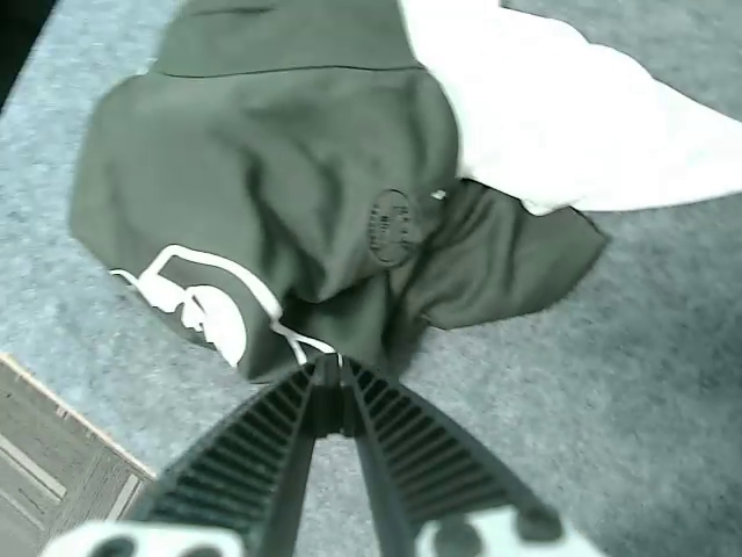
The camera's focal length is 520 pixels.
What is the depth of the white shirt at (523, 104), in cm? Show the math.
True size ≈ 15.7 cm
Opposite edges: (411, 46), (705, 199)
Apparent size = √((705 - 411)² + (199 - 46)²) = 331 px
Depth = focal length × true size / apparent size = 520 × 15.7 / 331 = 24.7 cm
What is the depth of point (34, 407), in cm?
110.8
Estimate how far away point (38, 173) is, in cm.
35.1
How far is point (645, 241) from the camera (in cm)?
25.6
